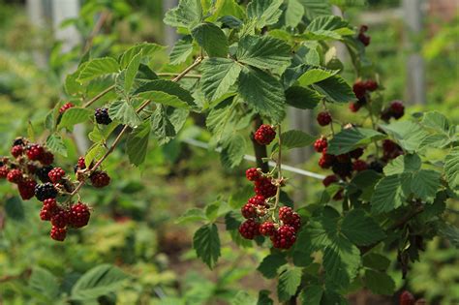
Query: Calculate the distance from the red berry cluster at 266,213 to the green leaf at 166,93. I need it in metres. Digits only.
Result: 0.150
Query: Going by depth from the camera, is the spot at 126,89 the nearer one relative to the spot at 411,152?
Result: yes
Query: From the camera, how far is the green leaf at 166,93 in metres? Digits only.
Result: 0.915
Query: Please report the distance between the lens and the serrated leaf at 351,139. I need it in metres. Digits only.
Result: 1.053
